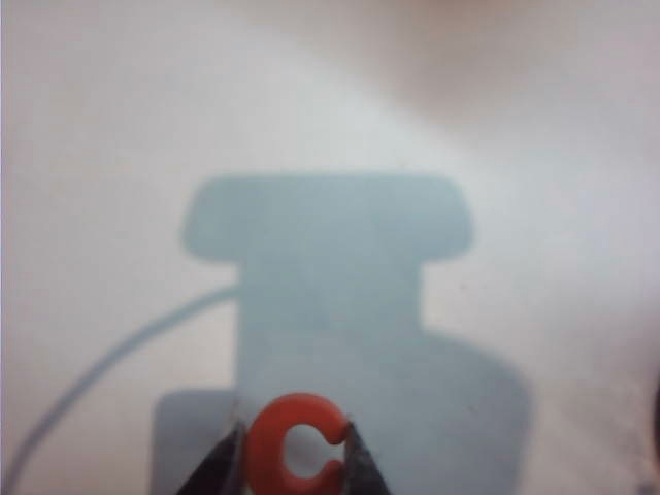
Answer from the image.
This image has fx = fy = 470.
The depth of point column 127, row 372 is 13.3 cm.
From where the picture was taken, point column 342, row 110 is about 14.0 cm away.
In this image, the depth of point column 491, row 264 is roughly 13.5 cm.
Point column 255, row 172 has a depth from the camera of 13.8 cm.
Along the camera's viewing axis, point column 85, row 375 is 13.3 cm out.
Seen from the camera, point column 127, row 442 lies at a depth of 13.2 cm.
